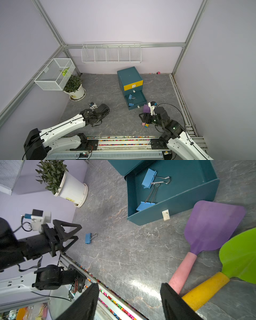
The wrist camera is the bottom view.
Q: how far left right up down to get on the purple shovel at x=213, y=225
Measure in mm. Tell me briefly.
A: 161 mm to the right and 32 mm up.
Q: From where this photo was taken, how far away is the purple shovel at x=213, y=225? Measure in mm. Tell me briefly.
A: 171 mm from the camera.
